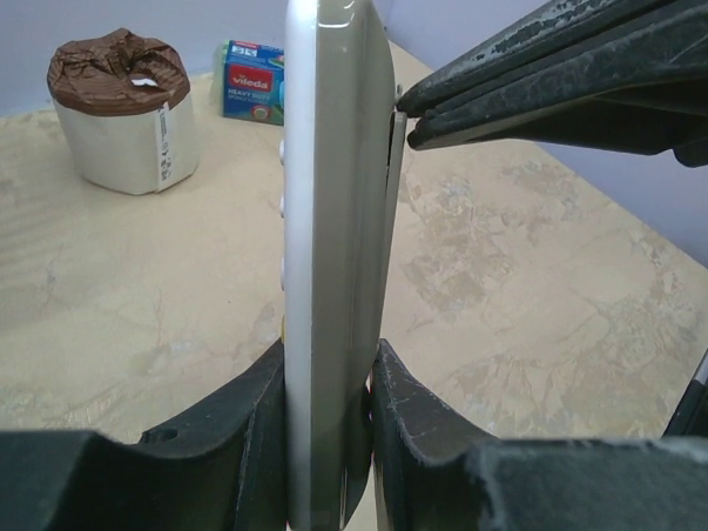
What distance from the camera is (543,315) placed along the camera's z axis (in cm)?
49.9

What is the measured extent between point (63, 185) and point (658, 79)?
521 millimetres

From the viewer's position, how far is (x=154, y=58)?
1.389ft

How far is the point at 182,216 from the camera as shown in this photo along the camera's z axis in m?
0.472

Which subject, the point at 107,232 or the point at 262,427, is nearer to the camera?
the point at 262,427

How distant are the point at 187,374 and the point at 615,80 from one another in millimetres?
364

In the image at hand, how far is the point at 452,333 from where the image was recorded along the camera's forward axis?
45.6 cm

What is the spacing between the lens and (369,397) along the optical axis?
0.377 feet

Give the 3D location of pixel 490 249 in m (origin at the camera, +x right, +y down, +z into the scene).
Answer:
(0.163, -0.019, 0.546)

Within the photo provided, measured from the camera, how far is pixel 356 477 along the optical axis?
11.5 centimetres

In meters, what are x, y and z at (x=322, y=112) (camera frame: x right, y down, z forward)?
(-0.006, -0.028, 0.084)

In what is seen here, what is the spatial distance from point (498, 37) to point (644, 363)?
518 millimetres

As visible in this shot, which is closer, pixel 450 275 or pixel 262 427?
pixel 262 427

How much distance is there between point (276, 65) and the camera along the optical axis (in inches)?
21.98

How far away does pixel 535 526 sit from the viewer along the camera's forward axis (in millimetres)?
29

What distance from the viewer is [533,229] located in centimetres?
58.8

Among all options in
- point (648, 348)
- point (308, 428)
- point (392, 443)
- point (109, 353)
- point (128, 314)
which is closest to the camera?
point (392, 443)

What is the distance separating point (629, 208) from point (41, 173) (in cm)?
77.5

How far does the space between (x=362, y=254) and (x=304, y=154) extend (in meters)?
0.025

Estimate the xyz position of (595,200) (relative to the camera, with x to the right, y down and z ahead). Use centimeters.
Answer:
(35.7, -9.6, 66.6)

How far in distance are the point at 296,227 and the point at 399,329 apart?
364 millimetres

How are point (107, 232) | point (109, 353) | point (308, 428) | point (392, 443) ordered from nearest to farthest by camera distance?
point (392, 443)
point (308, 428)
point (109, 353)
point (107, 232)

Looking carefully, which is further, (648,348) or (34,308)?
(648,348)
